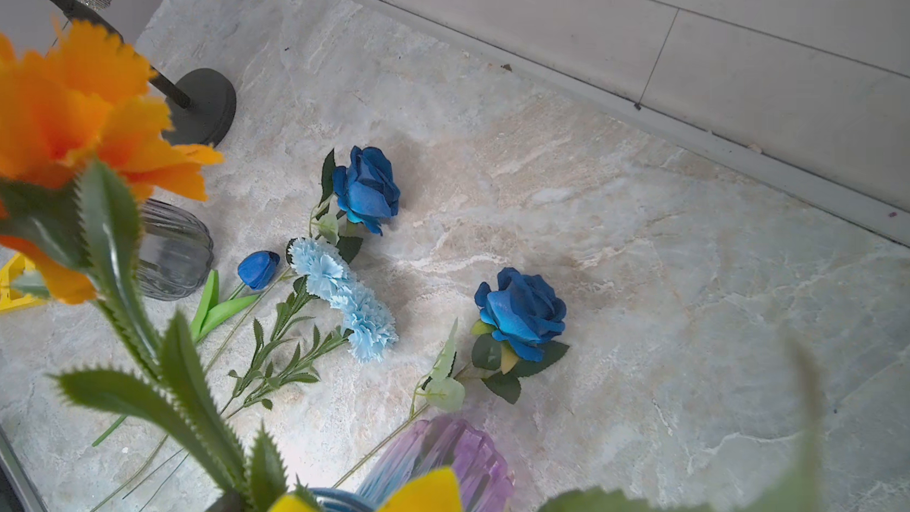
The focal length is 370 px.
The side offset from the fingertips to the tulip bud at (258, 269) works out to 178 mm left.
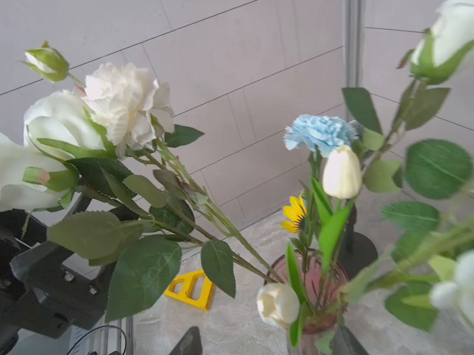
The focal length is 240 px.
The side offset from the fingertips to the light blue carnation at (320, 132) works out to 47 mm right.
